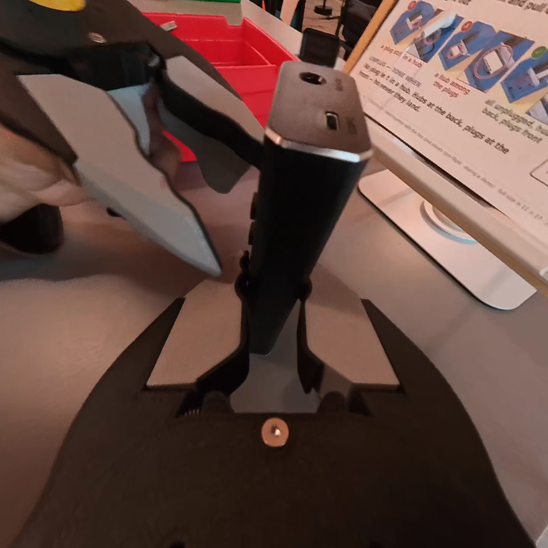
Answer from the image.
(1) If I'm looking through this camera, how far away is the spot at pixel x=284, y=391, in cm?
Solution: 17.1 centimetres.
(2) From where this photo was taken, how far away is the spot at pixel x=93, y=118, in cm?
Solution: 9.0 centimetres.
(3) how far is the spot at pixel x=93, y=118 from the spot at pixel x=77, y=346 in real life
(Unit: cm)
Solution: 16.3 centimetres.
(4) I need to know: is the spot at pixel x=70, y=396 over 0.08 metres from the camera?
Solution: Yes.
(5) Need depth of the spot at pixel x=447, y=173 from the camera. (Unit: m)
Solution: 0.184 metres.
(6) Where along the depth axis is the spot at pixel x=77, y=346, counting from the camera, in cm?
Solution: 17.4 centimetres.
